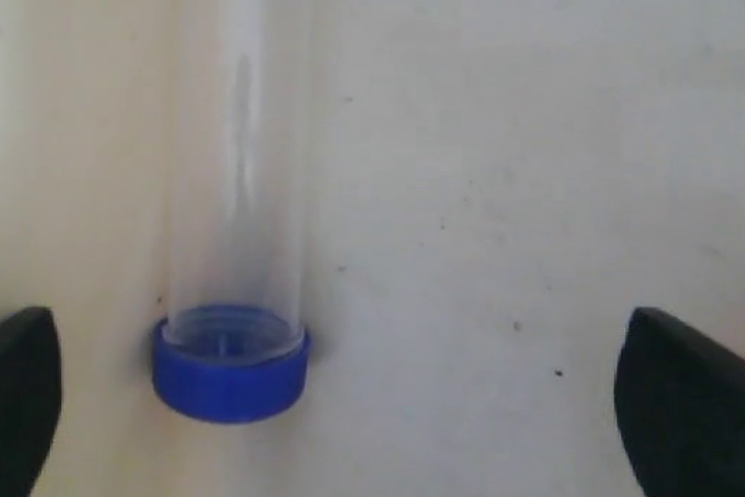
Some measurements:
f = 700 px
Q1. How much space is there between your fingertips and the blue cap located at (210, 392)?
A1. 4 cm.

